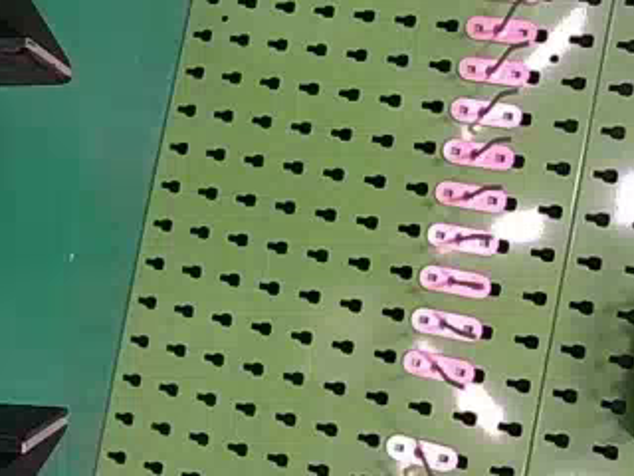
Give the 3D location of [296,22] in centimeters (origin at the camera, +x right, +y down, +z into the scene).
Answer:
(-2.6, -25.9, 51.5)

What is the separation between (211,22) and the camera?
0.520 meters

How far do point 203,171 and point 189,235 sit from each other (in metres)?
0.078

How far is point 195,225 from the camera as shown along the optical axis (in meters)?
0.500

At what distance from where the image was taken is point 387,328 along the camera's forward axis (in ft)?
1.583

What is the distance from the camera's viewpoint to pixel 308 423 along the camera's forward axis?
0.480 meters

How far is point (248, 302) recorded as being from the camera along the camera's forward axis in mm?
492

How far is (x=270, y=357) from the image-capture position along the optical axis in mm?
487

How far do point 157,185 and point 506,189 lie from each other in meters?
0.401

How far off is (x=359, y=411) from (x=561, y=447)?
0.212 meters

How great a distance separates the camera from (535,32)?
0.494 metres

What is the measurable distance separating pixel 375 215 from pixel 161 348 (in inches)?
11.62

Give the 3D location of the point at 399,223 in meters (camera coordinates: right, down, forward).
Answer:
(0.090, -0.016, 0.490)

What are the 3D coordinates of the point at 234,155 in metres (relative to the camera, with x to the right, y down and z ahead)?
(-0.099, -0.098, 0.505)

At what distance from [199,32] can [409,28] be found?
0.254 m

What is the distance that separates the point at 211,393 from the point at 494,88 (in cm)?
48.1

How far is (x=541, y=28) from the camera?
0.496 metres

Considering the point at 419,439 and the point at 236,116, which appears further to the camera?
the point at 236,116

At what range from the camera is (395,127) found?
499 millimetres

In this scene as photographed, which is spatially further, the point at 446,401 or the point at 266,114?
the point at 266,114
